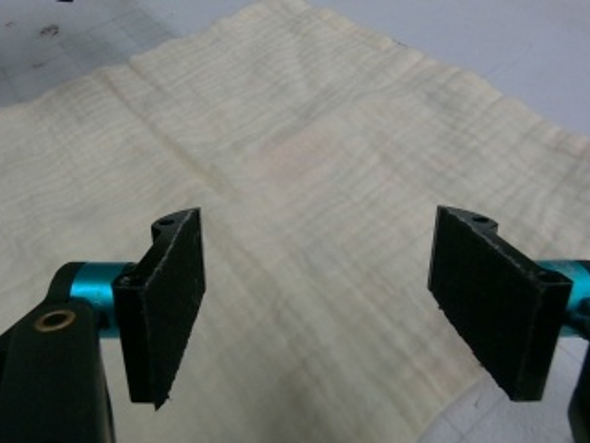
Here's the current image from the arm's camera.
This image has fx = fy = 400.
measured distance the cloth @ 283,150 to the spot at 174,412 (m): 0.133
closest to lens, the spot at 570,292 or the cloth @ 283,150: spot at 570,292
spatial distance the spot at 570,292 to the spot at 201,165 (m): 0.177
